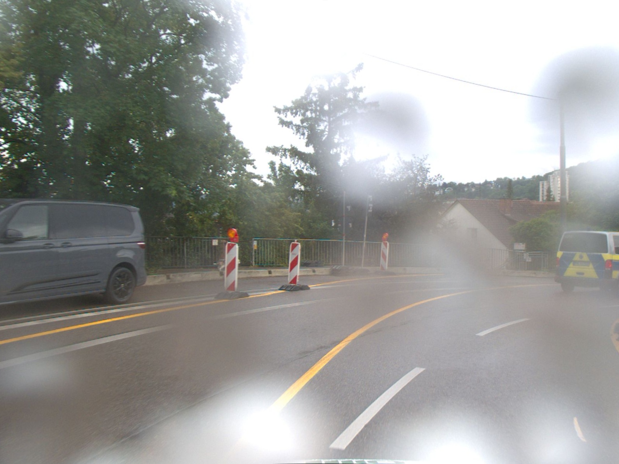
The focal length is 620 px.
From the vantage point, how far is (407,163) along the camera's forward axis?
29077 millimetres

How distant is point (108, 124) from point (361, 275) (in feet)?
33.0

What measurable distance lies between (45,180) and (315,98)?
2198 centimetres

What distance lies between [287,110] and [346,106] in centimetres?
361

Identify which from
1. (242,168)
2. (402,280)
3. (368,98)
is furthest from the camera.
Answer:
(368,98)

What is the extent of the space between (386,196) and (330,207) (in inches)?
118

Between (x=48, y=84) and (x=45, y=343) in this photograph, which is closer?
(x=45, y=343)

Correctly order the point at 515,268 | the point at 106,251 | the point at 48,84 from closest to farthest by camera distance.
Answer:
the point at 106,251, the point at 48,84, the point at 515,268

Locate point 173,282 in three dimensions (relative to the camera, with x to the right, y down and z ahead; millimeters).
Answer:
(-3535, 1264, 16339)

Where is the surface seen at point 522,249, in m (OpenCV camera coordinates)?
(11.47, 0.90, 33.38)

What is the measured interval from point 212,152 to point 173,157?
9.25ft

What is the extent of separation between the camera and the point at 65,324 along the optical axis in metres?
9.65

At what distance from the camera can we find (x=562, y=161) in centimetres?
3261

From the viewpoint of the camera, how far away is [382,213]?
89.8 feet

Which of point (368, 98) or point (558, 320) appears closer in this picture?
point (558, 320)

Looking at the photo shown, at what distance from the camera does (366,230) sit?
27044 mm

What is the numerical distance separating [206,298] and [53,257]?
12.2 ft

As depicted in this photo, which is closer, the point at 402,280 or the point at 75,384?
the point at 75,384

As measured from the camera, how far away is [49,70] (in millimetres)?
14673

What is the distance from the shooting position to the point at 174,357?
7668mm

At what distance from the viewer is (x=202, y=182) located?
18952 millimetres

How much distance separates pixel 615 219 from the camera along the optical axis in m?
35.8

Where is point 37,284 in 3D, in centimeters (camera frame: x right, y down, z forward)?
(-450, 83, 1043)
